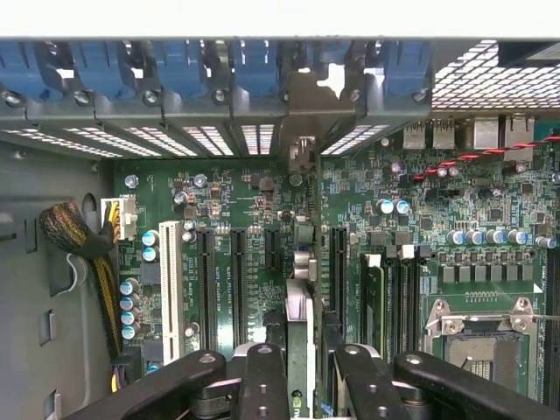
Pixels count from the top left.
Question: Tell me the distance between the camera and the gpu located at <299, 332>.
Answer: 13.4 centimetres

Question: Compute the depth of the surface at <336, 169> in camera coordinates.
Answer: 21.5 centimetres

Question: What's the camera depth reading for the surface at <342, 98>?
Answer: 10.6 centimetres

